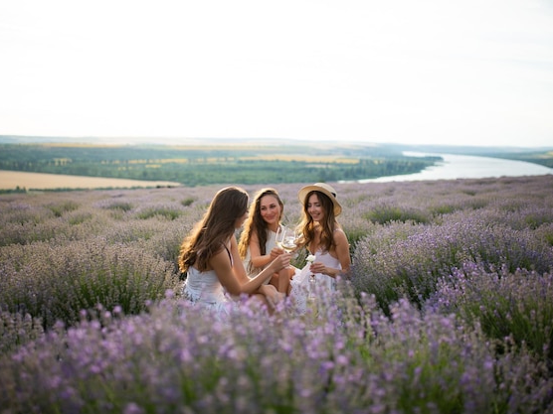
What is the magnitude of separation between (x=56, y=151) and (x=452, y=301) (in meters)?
68.2

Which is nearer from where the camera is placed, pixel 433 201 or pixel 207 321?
pixel 207 321

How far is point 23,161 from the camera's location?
3151cm

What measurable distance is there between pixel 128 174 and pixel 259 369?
51376 mm

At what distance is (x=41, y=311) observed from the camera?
276 centimetres

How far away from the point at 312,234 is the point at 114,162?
66.7 m

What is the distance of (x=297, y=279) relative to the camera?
3952mm

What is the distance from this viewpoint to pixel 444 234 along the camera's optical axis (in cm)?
373

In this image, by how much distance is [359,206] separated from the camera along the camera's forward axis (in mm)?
7658

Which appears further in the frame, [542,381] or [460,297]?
[460,297]

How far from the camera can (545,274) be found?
2349mm

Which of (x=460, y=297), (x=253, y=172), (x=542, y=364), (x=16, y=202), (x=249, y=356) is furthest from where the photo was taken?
(x=253, y=172)

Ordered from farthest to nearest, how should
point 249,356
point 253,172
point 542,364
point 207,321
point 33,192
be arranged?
1. point 253,172
2. point 33,192
3. point 542,364
4. point 207,321
5. point 249,356

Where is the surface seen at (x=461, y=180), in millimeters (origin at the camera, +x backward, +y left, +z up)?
(-18116, -8169, 1183)

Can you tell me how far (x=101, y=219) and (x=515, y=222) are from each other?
6.26 meters

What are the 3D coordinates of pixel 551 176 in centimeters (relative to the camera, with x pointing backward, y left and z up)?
(-1691, -1125, 126)

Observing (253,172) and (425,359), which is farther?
(253,172)

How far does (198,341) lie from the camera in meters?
1.22

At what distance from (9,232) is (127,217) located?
2376 mm

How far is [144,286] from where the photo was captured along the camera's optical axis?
2851 mm

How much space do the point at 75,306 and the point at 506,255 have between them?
133 inches

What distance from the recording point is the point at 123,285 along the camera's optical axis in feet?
9.54

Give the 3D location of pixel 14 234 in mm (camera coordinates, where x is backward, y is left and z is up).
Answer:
(-5332, 3498, -372)
